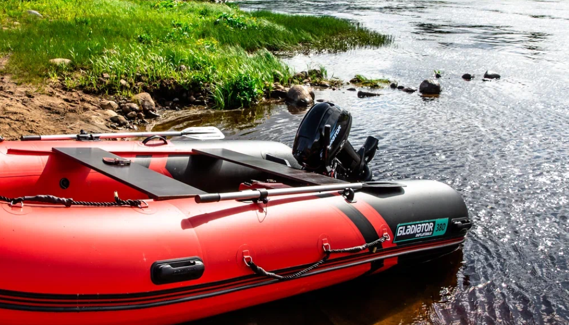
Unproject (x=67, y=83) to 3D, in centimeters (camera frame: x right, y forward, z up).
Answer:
(-292, 713, 106)

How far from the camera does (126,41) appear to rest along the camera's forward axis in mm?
9005

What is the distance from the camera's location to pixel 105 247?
2.65 meters

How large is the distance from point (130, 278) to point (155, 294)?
160 mm

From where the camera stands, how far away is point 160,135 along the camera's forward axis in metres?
4.64

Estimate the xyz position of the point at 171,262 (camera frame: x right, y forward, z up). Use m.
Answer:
(-0.58, 2.73, -0.51)

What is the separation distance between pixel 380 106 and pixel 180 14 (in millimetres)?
7026

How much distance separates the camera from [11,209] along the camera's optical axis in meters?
2.66

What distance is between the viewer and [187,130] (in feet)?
16.8

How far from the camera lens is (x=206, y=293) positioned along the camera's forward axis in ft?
9.38

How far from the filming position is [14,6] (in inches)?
442

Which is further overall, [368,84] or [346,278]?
[368,84]

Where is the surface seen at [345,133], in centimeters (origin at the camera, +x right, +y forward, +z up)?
(50, 437, 24)

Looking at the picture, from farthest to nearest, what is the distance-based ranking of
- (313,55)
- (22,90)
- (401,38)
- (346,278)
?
(401,38) > (313,55) > (22,90) > (346,278)

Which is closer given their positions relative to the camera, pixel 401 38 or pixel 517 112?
pixel 517 112

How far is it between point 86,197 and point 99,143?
0.64m

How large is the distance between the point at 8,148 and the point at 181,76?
453cm

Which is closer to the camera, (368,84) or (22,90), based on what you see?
(22,90)

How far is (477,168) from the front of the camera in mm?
6037

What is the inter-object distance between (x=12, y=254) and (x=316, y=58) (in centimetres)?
1023

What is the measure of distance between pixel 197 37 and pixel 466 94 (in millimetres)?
5359

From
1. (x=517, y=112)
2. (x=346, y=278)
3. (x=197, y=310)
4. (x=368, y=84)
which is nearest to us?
(x=197, y=310)

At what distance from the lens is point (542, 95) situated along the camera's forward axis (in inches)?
367
